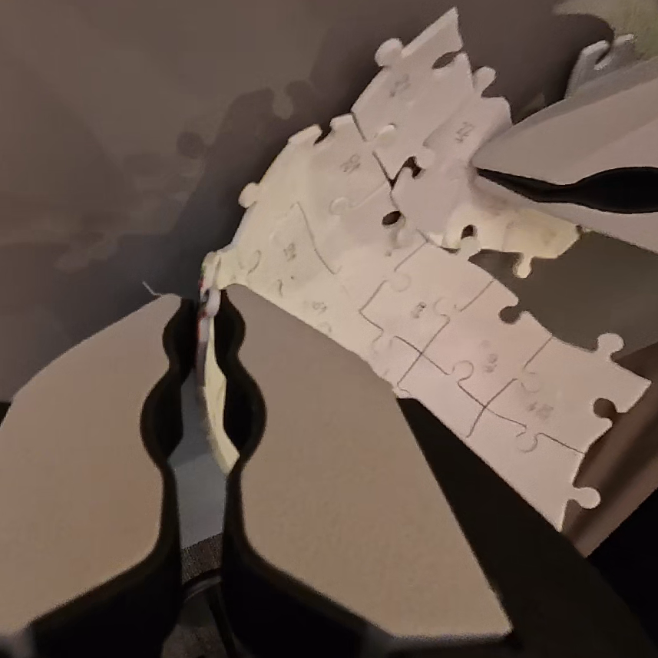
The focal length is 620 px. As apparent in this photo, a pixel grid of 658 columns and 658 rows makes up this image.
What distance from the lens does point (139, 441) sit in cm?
8.2

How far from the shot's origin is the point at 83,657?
0.204ft

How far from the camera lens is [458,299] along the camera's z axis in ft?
0.636

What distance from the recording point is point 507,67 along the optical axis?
0.567 feet
